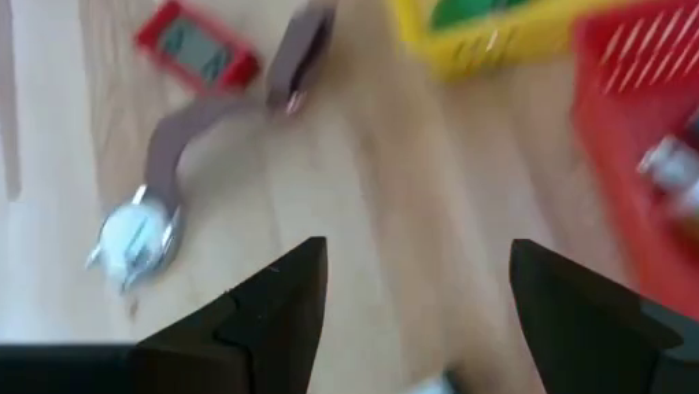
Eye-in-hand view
**Question:** Give me the depth of the watch at [158, 228]. Report lengths in meters.
**Answer:** 0.215

**Question:** How far into the scene is the surface at [355, 76], counting from the camera? Report lengths in meters.
**Answer:** 0.220

**Question:** Compute the depth of the surface at [154, 249] in camera coordinates. Report lengths in meters.
**Answer:** 0.214

**Question:** the surface at [522, 81] vs the surface at [310, 301], which is further away
**Answer:** surface at [522, 81]

**Question:** how far is the watch at [158, 228] from the surface at [329, 148] in real life
Report lengths in meters.
**Answer:** 0.089

**Question:** Looking at this photo, would you say the surface at [36, 56] is nearer to the camera than the surface at [329, 148]?
**Answer:** no

**Question:** How far is the surface at [126, 132] from where the picture was taken? Report lengths in meters.
**Answer:** 0.241

**Question:** Distance from the surface at [36, 56] to the surface at [522, 81]? Report lengths in meters.
**Answer:** 0.272

